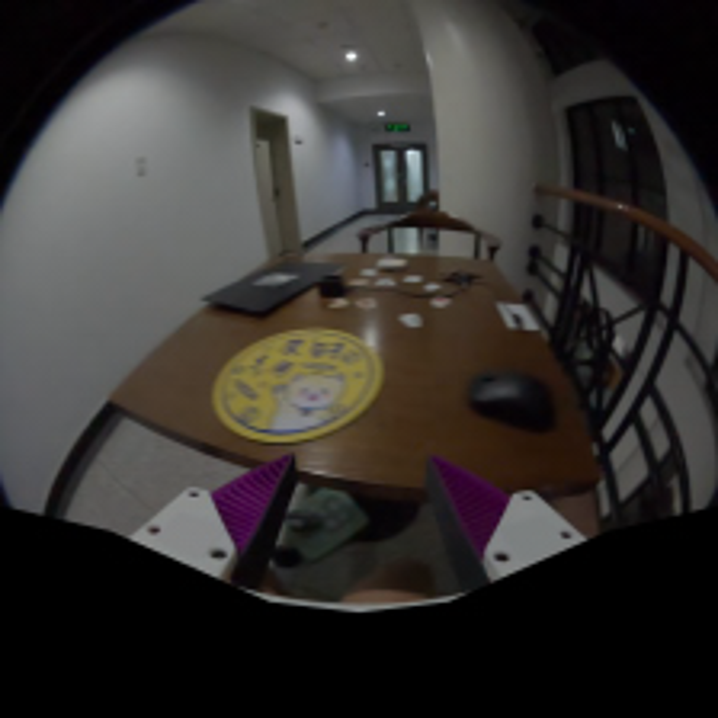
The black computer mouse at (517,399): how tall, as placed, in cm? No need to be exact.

4 cm

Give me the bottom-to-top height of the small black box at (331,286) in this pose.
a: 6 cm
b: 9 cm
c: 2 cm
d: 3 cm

d

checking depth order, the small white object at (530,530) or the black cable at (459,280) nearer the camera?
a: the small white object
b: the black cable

a

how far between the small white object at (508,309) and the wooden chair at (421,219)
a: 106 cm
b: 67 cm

a

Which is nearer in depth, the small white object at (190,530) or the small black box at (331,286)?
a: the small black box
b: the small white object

b

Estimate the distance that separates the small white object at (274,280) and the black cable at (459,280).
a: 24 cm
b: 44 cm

b

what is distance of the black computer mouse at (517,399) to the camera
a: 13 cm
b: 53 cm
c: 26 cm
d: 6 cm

c

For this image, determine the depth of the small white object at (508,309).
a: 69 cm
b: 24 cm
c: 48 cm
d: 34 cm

c

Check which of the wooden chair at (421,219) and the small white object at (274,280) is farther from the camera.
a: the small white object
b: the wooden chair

b

